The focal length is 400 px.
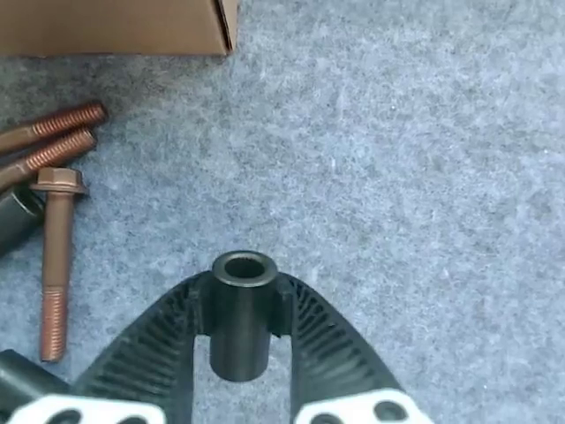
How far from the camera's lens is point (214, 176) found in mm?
172

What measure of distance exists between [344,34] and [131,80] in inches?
3.74

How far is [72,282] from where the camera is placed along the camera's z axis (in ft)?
0.56

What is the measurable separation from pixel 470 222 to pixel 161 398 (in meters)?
0.14

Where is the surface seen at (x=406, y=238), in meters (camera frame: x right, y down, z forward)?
(0.049, 0.011, 0.166)

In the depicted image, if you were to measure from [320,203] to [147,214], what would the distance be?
2.93 inches

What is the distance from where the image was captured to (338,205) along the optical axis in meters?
0.17

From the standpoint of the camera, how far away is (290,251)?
0.551 ft

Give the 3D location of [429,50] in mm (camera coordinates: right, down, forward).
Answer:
(60, -68, 169)

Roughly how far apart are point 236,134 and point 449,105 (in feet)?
0.30

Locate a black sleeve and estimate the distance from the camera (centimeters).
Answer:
[239, 339], 11.3 centimeters

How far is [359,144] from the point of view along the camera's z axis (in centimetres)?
16.8

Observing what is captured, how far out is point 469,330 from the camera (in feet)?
0.53

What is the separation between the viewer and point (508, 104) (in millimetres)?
168

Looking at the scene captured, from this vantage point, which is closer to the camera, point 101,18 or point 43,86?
point 101,18

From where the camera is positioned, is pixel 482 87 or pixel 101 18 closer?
pixel 101 18

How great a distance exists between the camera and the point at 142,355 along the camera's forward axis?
89 millimetres
